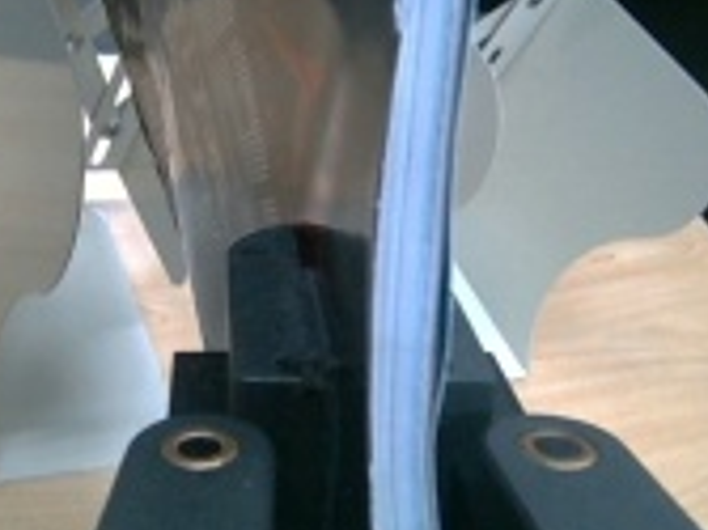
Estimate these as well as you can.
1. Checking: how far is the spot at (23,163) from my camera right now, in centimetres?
I'd estimate 28.4 cm.
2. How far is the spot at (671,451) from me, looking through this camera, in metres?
It's about 0.547 m away.
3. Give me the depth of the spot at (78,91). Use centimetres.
I'd say 24.4 cm.
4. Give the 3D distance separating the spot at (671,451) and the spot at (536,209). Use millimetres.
I get 161 mm.
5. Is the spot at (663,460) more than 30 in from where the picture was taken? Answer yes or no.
no
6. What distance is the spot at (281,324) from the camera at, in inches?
Depth: 3.4 in.
